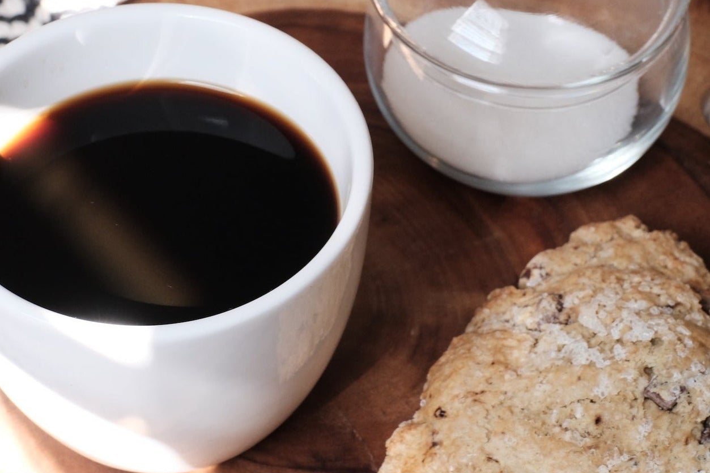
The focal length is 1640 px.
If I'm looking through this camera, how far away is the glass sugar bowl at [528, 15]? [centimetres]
38.0cm.
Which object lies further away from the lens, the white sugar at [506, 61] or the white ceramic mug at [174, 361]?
The white sugar.
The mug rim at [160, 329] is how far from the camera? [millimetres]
297mm.
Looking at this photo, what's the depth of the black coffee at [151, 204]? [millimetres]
343mm.
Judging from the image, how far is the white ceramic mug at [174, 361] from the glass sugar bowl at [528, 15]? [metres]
0.131m.
